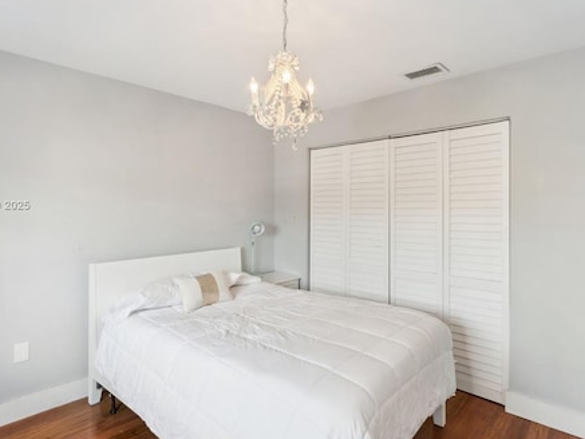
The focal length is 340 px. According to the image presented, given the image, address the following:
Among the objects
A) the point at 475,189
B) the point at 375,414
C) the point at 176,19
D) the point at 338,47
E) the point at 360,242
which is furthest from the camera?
the point at 360,242

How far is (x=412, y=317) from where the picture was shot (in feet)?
7.44

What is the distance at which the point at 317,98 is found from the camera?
128 inches

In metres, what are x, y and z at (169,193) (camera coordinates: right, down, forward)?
(-1.14, -0.25, 3.15)

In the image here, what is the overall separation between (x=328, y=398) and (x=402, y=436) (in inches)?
22.7

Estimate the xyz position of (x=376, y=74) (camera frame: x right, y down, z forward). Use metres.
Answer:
(0.67, -1.16, 2.68)

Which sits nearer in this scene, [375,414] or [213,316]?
[375,414]

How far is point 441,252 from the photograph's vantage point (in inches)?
114

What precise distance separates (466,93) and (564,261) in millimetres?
1401

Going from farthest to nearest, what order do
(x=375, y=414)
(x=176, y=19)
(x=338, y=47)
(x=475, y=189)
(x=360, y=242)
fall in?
1. (x=360, y=242)
2. (x=475, y=189)
3. (x=338, y=47)
4. (x=176, y=19)
5. (x=375, y=414)

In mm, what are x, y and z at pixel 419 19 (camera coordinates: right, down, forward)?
(715, -1131, 1896)

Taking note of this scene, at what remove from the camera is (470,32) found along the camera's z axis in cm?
205

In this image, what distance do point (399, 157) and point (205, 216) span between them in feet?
6.41

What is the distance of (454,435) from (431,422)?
176 mm

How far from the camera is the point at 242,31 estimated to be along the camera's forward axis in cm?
201

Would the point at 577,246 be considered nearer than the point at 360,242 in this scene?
Yes

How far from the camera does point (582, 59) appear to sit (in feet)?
7.28

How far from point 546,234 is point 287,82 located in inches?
80.9

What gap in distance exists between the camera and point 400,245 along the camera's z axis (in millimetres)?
3138

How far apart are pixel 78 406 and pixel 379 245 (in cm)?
273

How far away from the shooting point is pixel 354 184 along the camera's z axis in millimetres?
3464

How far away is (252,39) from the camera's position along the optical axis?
2108 mm

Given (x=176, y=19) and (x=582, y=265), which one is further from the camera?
(x=582, y=265)
